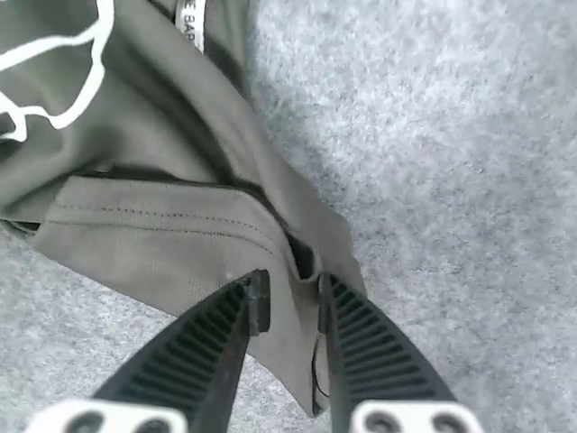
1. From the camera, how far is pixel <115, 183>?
14.7 centimetres
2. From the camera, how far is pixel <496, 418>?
20.9 centimetres
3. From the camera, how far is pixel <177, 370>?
8.7 centimetres
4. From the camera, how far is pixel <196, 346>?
9.5 centimetres
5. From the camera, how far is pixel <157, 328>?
18.4 centimetres
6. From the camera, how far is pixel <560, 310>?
19.1 centimetres
